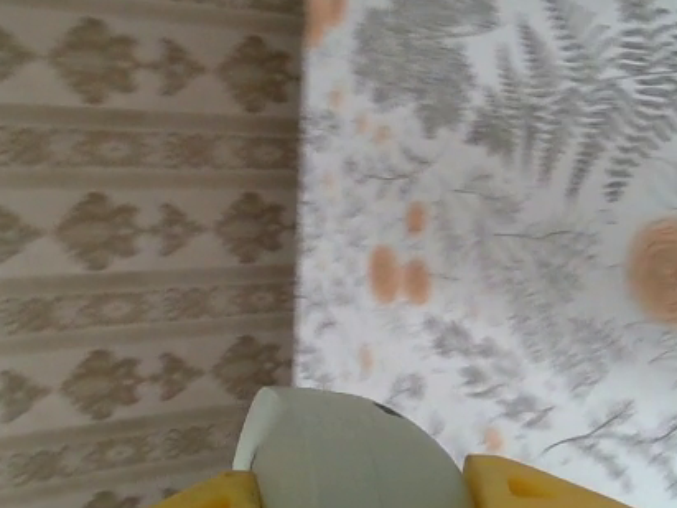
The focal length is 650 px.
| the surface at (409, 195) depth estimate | 15.7 in |
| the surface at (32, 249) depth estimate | 21.3 in |
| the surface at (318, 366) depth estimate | 21.1 in |
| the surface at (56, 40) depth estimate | 20.3 in |
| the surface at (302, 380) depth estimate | 22.3 in |
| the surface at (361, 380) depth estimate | 18.4 in |
